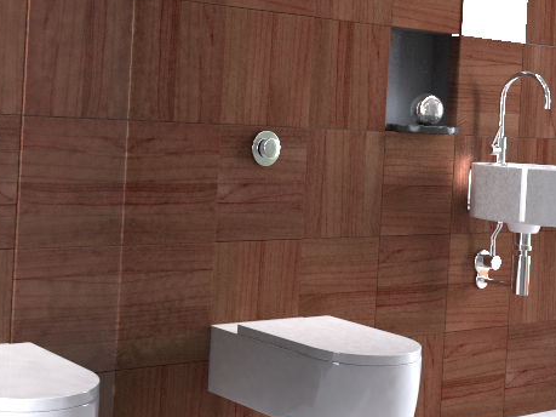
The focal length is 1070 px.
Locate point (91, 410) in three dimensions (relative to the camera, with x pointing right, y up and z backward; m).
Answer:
(-0.36, -0.39, -2.10)

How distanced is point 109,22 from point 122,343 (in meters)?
0.80

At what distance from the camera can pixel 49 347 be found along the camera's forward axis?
2.61 meters

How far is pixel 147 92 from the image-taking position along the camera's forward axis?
8.59ft

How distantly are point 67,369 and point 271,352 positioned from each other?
426 millimetres

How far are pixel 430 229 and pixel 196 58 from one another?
79cm

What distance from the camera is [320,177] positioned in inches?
84.5

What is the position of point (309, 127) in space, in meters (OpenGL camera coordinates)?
(0.06, 0.16, -2.17)

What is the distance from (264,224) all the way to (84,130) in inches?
23.4

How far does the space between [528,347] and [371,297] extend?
352 millimetres

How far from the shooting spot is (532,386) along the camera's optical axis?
178cm

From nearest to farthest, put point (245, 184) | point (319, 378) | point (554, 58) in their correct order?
point (554, 58) → point (319, 378) → point (245, 184)

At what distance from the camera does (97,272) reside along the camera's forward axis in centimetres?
267

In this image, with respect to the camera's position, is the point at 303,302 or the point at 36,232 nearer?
the point at 303,302

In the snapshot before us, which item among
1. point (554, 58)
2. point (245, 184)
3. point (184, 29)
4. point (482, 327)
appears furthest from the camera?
point (184, 29)

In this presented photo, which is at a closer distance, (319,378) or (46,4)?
(319,378)

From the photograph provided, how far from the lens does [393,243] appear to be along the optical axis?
2002mm

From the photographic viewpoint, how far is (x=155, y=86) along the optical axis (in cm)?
259

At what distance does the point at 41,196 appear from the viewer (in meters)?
2.55

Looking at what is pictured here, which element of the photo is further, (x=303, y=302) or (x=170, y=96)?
(x=170, y=96)

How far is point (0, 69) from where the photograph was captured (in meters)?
2.45

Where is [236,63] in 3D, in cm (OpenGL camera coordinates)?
(-9, 32, -234)

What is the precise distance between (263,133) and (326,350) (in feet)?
1.54
